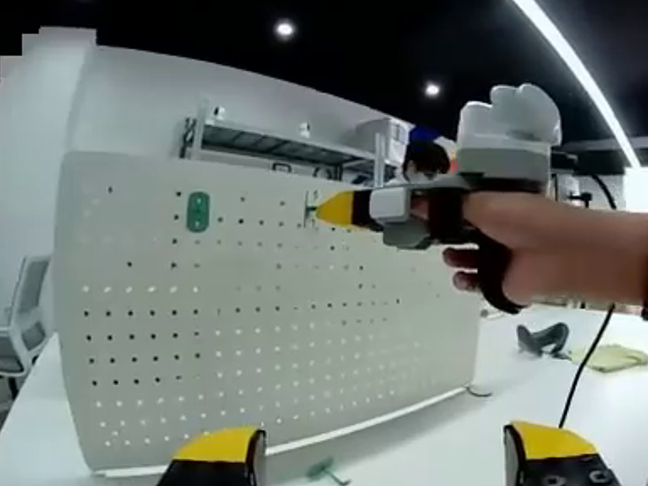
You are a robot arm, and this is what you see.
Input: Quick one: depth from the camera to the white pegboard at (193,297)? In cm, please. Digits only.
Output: 35.7
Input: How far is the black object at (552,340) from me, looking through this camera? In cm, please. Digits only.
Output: 99.7
